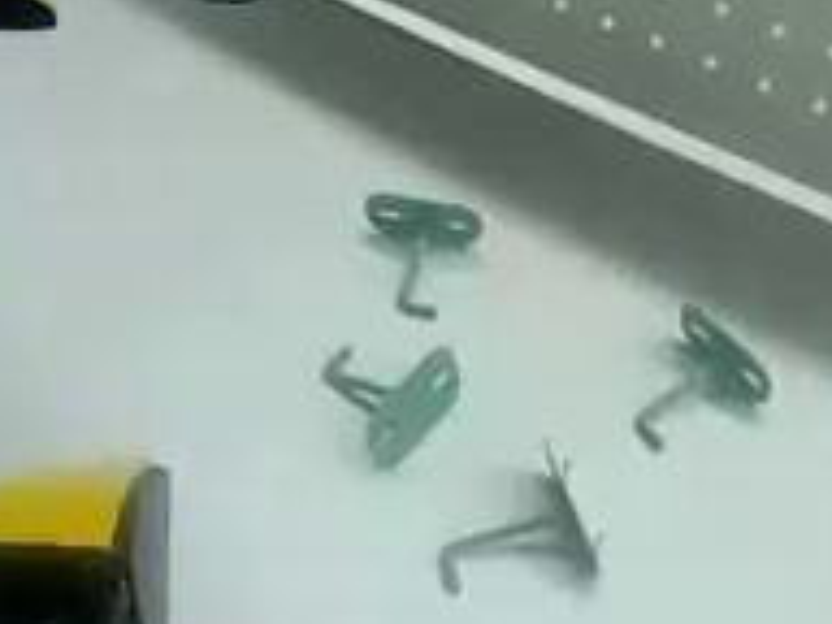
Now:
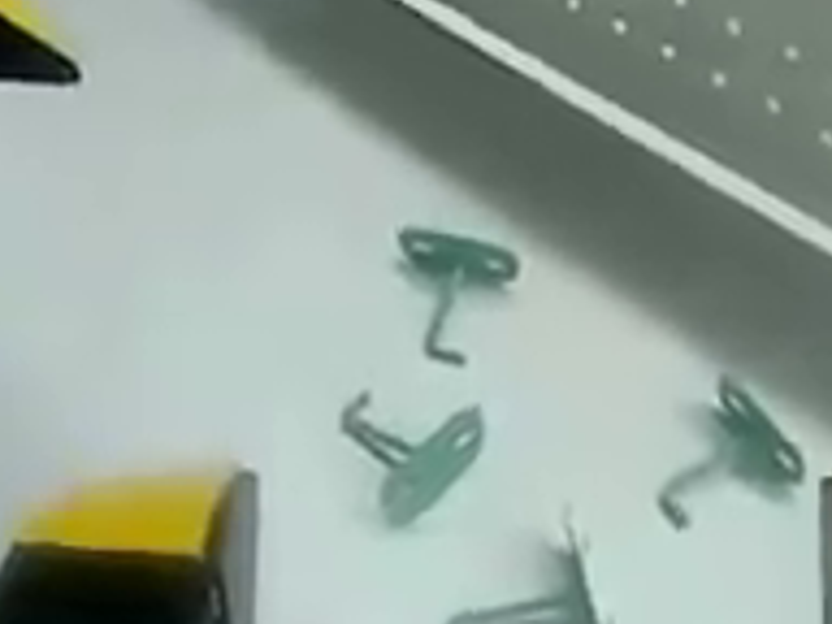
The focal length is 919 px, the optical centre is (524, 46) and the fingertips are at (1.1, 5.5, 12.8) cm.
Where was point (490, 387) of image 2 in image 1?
[461, 335]
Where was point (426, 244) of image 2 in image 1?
[393, 211]
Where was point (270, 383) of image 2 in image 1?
[250, 347]
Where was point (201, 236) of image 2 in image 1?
[175, 220]
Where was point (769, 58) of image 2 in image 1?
[702, 16]
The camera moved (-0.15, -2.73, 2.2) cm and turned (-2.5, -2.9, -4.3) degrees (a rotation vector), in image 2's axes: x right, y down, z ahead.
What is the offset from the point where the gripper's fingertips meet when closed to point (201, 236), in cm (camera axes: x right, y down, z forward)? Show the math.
Match in image 1: (175, 220)
Lens distortion: large, but it has little effect on this depth
With the camera's turn undone = (175, 220) rotated by (2.5, 2.9, 4.3) degrees = (219, 152)
Parallax in y = 152 - 236 = -84 px
Pixels from centre = 152 - 46 = 106 px
Depth = (focal length * move down - pixels from centre * move ahead) / parallax = (919 * (-2.73) - 106 * 2.2) / (-84) = (-2508.87 - 233.2) / (-84) = -2742.07 / (-84) = 32.6 cm
Right of the camera ~ -12.2 cm
Down from the camera ~ 7.2 cm
Offset = (right, down, depth) - fingertips = (-12.2, 7.2, 32.6) - (1.1, 5.5, 12.8) = (-13.3, 1.7, 19.8) cm
Would the fingertips close on that exact spot? no
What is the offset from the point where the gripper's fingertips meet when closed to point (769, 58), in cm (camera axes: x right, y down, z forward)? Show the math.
Match in image 1: (702, 16)
Lens distortion: small
With the camera's turn undone = (702, 16) rotated by (2.5, 2.9, 4.3) degrees = (754, -9)
Parallax in y = -9 - 58 = -67 px
Pixels from centre = -9 - 46 = -55 px
Depth = (focal length * move down - pixels from centre * move ahead) / parallax = (919 * (-2.73) - (-55) * 2.2) / (-67) = (-2508.87 - (-121)) / (-67) = -2387.87 / (-67) = 35.6 cm
Right of the camera ~ 9.8 cm
Down from the camera ~ 0.5 cm
Offset = (right, down, depth) - fingertips = (9.8, 0.5, 35.6) - (1.1, 5.5, 12.8) = (8.7, -5.0, 22.8) cm
Would the fingertips close on that exact spot? no
